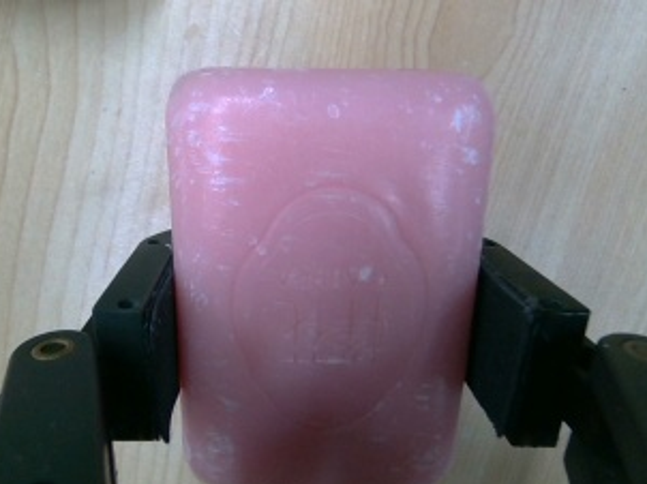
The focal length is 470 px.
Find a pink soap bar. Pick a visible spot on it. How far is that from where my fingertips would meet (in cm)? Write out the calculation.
Where the fingertips would meet: at (310, 283), depth ≈ 11.2 cm
Pink soap bar: at (328, 159), depth ≈ 7.3 cm
Ahead = object depth − fingertip depth = 7.3 − 11.2 = -3.9 cm
Right of the fingertips ≈ -0.1 cm
Down from the fingertips ≈ -2.2 cm
Total distance = √(ahead² + right² + down²) = √((-3.9)² + (-0.1)² + (-2.2)²) = 4.5 cm
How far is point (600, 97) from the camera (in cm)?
13.3
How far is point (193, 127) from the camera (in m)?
0.073
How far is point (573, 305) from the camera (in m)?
0.069
